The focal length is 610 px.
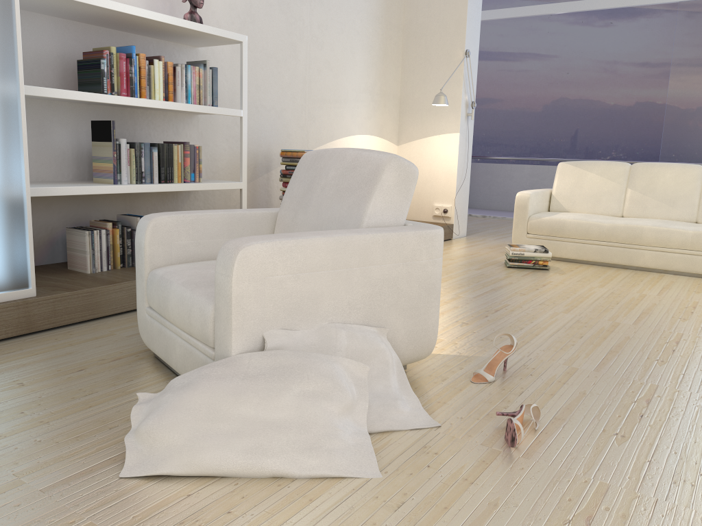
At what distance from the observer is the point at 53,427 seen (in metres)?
1.81

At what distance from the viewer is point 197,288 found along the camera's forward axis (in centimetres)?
203

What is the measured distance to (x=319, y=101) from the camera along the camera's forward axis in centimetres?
532

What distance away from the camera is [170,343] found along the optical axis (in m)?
2.21

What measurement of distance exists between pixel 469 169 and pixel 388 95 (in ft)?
3.81

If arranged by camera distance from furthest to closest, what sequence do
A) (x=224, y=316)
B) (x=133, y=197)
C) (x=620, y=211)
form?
(x=620, y=211), (x=133, y=197), (x=224, y=316)

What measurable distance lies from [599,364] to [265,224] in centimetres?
155

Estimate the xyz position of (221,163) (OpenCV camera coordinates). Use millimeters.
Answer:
(-946, -730, 4451)

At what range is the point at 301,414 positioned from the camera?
165cm

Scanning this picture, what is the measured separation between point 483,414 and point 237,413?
0.84 metres

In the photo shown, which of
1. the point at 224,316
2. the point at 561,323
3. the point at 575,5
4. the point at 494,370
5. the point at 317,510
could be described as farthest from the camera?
the point at 575,5

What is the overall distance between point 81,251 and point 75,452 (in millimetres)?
1802

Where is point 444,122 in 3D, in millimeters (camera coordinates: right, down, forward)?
(956, -1432, 6211)

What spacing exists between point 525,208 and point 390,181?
11.0ft

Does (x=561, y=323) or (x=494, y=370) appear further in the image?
(x=561, y=323)

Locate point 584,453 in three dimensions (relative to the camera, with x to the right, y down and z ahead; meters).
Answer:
(0.68, 0.55, 1.77)

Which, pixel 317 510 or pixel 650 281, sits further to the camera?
pixel 650 281

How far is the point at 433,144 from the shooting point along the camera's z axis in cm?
631

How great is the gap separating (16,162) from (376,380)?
5.88ft

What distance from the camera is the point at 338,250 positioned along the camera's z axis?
1.96 meters

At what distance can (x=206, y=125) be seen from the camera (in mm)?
4288

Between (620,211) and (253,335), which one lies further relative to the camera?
(620,211)

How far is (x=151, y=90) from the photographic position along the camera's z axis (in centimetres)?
342
